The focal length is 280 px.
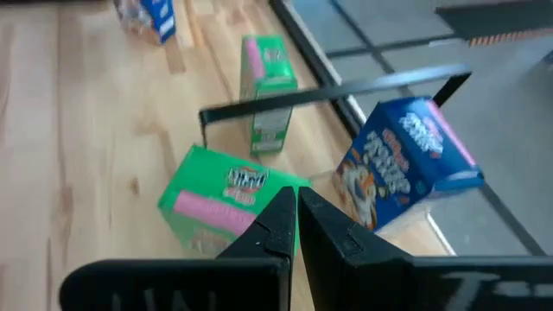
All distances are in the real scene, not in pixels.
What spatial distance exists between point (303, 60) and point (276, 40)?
0.609ft

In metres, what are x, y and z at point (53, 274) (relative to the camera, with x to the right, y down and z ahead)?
(-0.202, 0.110, 0.257)

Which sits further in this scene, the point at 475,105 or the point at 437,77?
the point at 475,105

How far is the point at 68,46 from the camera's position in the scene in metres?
0.409

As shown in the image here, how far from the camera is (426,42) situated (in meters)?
2.084

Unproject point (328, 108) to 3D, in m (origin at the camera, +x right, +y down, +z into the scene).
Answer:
(0.081, -0.067, 0.412)

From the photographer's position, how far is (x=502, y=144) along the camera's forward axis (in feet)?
5.338

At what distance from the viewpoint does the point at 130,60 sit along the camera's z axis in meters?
0.410

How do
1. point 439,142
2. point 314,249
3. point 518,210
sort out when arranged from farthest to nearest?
point 518,210, point 439,142, point 314,249

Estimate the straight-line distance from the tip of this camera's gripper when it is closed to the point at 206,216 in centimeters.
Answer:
5.4

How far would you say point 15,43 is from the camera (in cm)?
39.8

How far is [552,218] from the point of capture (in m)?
1.405

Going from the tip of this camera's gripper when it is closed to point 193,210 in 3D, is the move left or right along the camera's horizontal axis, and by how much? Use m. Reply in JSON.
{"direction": "left", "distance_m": 0.050}

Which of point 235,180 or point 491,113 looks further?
point 491,113

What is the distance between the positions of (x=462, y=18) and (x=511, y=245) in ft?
6.316

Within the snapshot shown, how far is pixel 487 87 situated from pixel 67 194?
2363mm

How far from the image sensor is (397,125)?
0.187 metres

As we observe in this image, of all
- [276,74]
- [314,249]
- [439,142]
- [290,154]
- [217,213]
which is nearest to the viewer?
[314,249]

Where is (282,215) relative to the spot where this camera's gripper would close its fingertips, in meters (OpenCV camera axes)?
(-0.008, -0.001, -0.030)

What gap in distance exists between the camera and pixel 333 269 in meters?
0.064

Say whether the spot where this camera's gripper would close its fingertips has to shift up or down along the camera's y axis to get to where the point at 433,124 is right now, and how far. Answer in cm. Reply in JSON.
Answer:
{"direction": "up", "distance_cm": 3.8}

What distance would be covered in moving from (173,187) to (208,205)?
0.84 inches

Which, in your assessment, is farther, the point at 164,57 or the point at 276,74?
the point at 164,57

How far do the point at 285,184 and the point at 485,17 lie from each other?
3096 millimetres

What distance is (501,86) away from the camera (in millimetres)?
1917

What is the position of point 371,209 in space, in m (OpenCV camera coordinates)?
(0.080, 0.045, 0.231)

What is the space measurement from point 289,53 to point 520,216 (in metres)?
1.584
